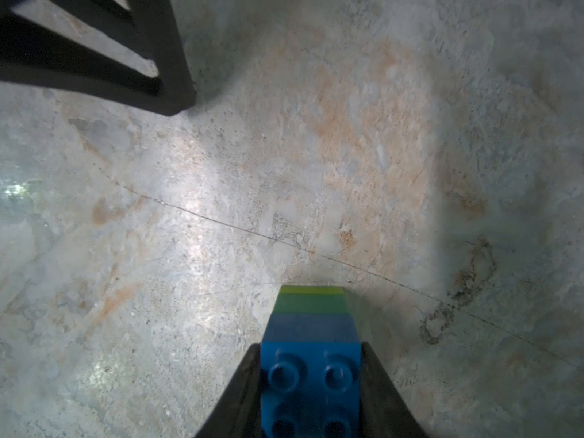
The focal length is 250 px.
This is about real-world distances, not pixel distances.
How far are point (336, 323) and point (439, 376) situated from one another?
2.98 inches

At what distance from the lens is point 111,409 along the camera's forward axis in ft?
0.446

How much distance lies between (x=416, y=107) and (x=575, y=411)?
164 mm

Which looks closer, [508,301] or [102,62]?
[102,62]

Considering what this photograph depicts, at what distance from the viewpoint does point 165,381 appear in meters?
0.132

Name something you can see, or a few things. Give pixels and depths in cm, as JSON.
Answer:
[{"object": "dark-green brick", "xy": [312, 303], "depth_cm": 10.6}, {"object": "desk", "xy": [213, 190], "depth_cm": 11.9}, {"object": "dark-blue brick", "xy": [310, 378], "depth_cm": 7.9}]

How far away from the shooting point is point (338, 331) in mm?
85

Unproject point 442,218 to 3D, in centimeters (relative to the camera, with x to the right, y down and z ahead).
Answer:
(7.1, 0.0, 11.2)

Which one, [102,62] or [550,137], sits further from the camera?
[550,137]

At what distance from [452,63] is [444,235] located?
0.073 m

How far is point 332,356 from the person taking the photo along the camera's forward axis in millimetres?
78

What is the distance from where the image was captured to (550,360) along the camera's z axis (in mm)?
116

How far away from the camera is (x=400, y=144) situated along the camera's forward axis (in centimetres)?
11.1

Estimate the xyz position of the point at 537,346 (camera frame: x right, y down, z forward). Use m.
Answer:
(0.121, 0.059, 0.116)

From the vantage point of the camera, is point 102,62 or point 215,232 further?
point 215,232

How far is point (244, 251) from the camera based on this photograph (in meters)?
0.121

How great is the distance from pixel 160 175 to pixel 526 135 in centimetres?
17.1

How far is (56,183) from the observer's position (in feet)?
0.409
